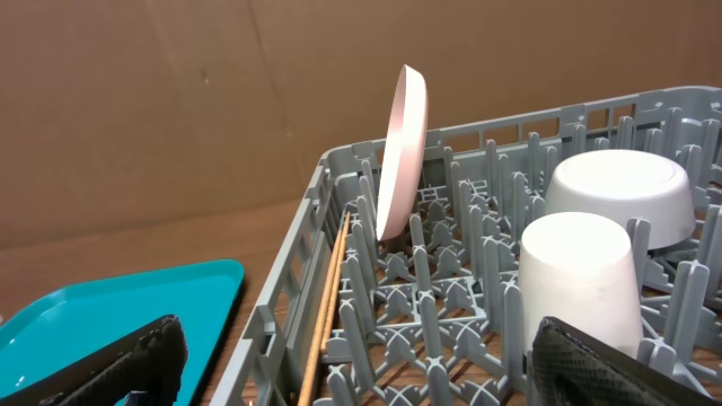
[request] In the camera on the hand, the wooden chopstick located at [314, 351] is how much up or down from the gripper center line? Measure in centimetres. Format: JSON Use signs: + is up.
[reply] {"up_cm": -15.8}
[request] Which one is closer to the fingertips here, the pink plate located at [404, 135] or the pale round dish located at [617, 184]? Format: JSON
[reply] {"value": "pink plate"}
[request] Compared with the jaws, is the wooden chopstick located at [314, 351] on the left or the right? Format: JSON
[reply] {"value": "left"}
